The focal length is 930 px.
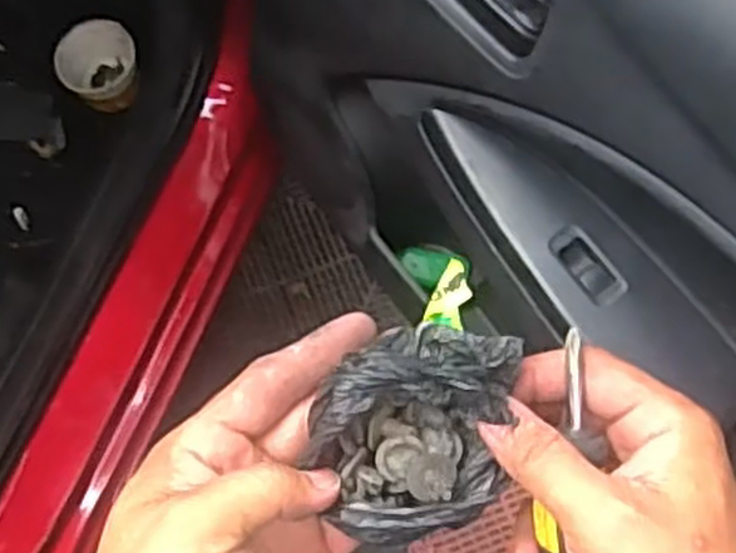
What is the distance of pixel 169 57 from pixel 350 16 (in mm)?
477

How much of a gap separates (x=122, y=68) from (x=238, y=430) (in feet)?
2.961

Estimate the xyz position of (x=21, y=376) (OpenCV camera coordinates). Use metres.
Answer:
(-0.371, 0.108, 0.993)

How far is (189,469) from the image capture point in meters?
0.342

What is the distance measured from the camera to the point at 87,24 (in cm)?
114.0

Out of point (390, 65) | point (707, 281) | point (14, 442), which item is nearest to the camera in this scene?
point (707, 281)

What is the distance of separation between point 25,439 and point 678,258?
2.287 ft

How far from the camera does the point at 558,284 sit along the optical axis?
0.626 metres

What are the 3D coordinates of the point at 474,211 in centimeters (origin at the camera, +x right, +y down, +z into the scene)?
(7.4, -4.5, 65.2)

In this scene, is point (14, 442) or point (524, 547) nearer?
point (524, 547)

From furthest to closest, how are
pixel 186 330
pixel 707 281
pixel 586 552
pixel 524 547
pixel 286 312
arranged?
pixel 286 312 → pixel 186 330 → pixel 707 281 → pixel 524 547 → pixel 586 552

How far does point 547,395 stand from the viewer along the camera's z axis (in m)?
0.362

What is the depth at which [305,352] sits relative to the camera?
363 mm

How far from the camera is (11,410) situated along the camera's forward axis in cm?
98.2

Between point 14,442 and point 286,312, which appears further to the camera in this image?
point 286,312

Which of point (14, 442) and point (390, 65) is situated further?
point (14, 442)

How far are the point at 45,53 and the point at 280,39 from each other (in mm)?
480

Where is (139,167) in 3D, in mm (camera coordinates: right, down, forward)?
(-261, -125, 1067)

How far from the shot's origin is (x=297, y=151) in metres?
0.951

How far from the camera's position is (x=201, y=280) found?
3.593 feet

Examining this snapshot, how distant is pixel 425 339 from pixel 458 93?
0.321m

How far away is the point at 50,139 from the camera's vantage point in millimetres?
1135

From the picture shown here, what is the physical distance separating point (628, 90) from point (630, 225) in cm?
13.9
